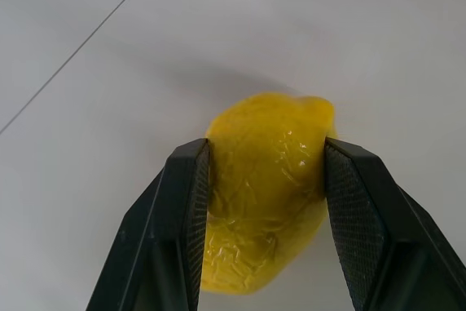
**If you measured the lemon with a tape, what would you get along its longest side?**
approximately 2.2in

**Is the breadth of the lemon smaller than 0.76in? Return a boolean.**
false

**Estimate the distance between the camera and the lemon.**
approximately 3.4in

